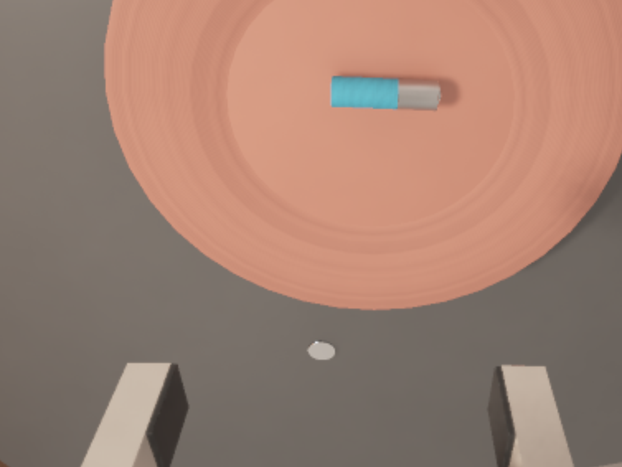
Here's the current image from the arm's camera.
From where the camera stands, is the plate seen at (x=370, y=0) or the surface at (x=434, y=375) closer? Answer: For the plate seen at (x=370, y=0) versus the surface at (x=434, y=375), closer to the camera is the plate seen at (x=370, y=0).
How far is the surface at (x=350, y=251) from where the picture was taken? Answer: The distance between the lens and the surface at (x=350, y=251) is 346 millimeters.
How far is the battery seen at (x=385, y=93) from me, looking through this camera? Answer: The battery seen at (x=385, y=93) has a depth from the camera of 272 millimeters.
